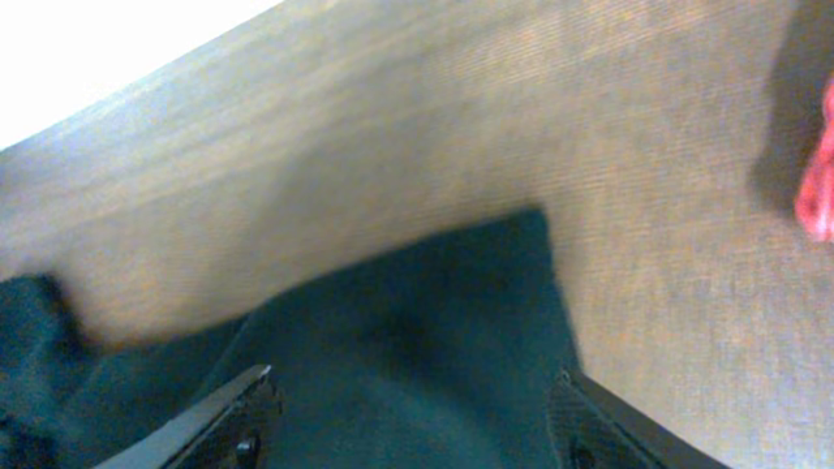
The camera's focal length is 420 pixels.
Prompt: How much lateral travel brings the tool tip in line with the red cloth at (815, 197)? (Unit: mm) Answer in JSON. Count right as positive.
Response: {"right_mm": 136}

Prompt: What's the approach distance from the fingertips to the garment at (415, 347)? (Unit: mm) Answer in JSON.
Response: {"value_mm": 94}

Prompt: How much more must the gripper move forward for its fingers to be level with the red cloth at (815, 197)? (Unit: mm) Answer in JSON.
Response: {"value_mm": 64}

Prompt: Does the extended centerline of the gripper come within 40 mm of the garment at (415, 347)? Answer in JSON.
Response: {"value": false}

